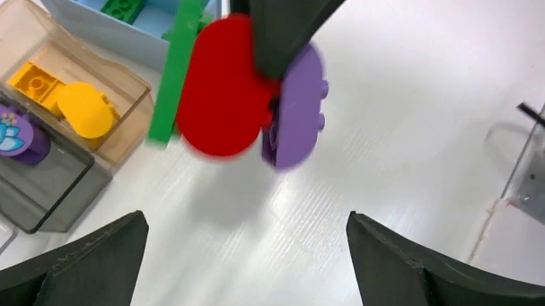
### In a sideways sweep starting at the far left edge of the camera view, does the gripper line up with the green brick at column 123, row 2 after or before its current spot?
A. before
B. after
A

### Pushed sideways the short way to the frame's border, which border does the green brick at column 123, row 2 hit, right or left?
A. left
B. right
A

